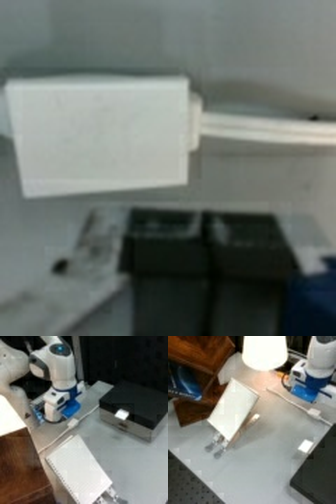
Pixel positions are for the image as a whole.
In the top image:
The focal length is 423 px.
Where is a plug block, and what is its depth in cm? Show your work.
Pixel: (102, 133)
Opposite edges: (14, 138), (199, 127)
Apparent size = sqrt((199 - 14)**2 + (138 - 127)**2) = 185 px
Physical size ~ 4.9 cm
Depth = focal length * physical size / apparent size = 423 * 4.9 / 185 = 11.2 cm
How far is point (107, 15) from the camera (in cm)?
12.0
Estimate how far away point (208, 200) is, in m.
0.15
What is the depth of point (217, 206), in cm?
14.9
